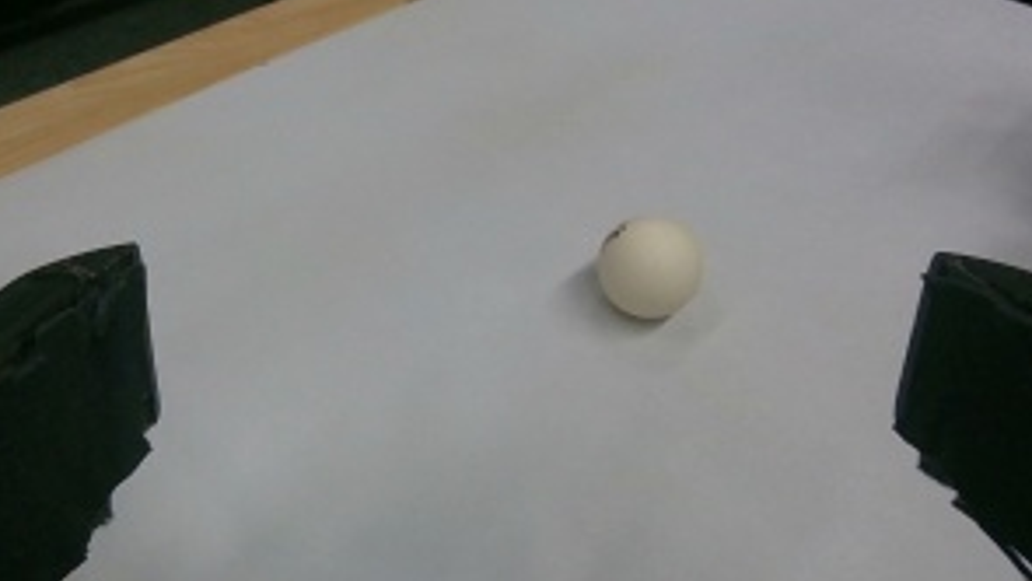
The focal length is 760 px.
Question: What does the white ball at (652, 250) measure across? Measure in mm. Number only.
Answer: 37

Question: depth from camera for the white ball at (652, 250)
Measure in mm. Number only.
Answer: 281

